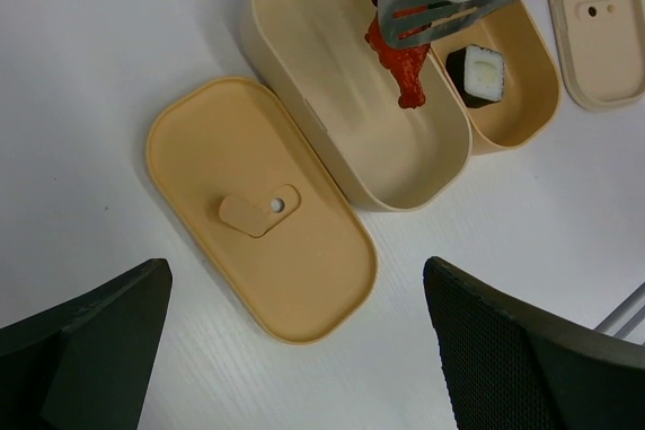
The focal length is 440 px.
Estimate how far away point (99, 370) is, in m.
0.10
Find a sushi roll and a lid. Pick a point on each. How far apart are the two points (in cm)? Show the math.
Sushi roll: at (476, 68), depth ≈ 34.0 cm
Lid: at (232, 164), depth ≈ 29.5 cm
Difference across the image ≈ 20.0 cm
Depth difference = 34.0 - 29.5 = 4.5 cm
Distance = √(difference across the image² + depth difference²) = √(20.0² + 4.5²) = 20.5 cm
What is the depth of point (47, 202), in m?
0.26
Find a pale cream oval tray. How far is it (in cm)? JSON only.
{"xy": [390, 156], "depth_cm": 33.9}
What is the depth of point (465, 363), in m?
0.11
